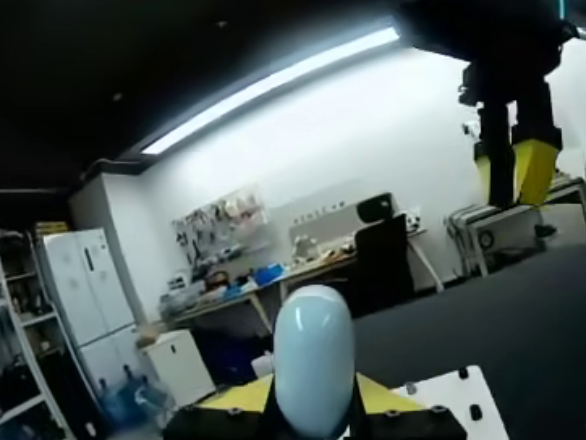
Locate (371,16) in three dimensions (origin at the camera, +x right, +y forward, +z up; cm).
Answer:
(71.2, 283.8, 199.3)

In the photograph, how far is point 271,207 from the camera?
3.419 m

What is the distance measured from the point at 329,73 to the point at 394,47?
709 mm

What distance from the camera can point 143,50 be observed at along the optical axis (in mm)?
2860

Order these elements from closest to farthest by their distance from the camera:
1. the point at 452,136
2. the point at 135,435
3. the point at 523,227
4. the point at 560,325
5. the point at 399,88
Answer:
the point at 560,325, the point at 135,435, the point at 523,227, the point at 452,136, the point at 399,88

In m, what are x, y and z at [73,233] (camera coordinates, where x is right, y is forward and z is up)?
(-2.249, 2.978, -0.091)

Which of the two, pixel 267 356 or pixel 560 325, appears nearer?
pixel 560 325

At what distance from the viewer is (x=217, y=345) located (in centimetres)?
306.1

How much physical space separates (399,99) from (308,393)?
10.770 ft

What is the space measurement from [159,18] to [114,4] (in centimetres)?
48.8

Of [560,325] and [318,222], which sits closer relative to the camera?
[560,325]

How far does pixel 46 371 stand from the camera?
217.9 centimetres

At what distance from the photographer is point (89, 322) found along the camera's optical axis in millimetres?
2736

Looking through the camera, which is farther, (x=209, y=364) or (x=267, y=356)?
(x=209, y=364)

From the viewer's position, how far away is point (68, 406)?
2.159 m

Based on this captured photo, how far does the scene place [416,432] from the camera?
6.4 cm

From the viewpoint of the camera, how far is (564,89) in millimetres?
2329

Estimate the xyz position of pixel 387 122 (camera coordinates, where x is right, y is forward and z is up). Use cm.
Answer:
(86.6, 301.7, 92.6)

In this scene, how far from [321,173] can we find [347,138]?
423 mm

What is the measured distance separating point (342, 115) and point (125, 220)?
2.609 m

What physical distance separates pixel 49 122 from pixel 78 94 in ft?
1.855

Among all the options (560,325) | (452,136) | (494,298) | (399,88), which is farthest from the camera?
(399,88)

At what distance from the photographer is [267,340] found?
3015 mm
